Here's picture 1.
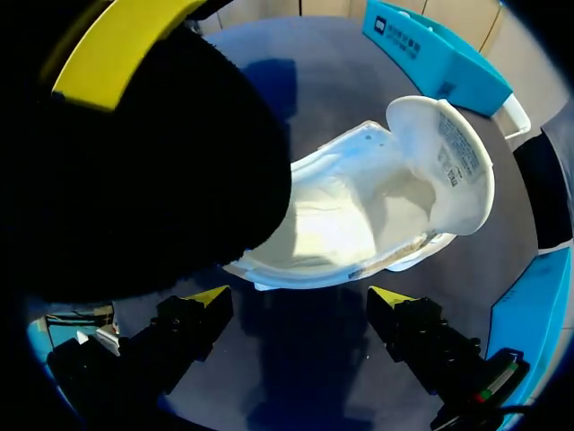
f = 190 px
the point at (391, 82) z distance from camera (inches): 10
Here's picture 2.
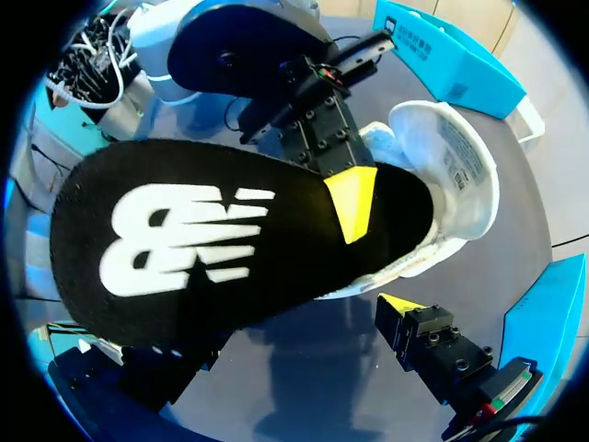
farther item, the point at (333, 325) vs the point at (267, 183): point at (333, 325)
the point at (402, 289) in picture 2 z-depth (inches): 7
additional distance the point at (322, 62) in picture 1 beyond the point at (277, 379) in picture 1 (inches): 5
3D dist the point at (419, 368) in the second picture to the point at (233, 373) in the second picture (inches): 9
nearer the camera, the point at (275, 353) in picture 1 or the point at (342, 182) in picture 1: point at (342, 182) in picture 1
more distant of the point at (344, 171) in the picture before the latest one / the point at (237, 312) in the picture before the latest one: point at (237, 312) in the picture before the latest one
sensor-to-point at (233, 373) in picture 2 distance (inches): 7
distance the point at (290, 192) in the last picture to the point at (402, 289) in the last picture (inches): 7
